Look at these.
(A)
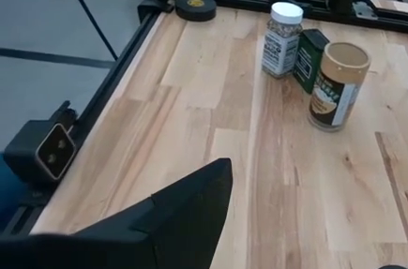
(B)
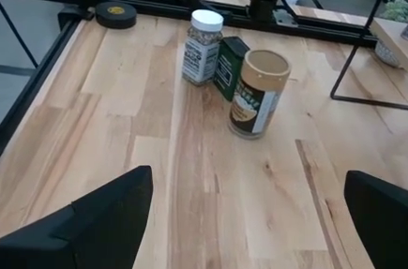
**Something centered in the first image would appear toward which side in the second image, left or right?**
Left

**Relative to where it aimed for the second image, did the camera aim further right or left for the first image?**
Left

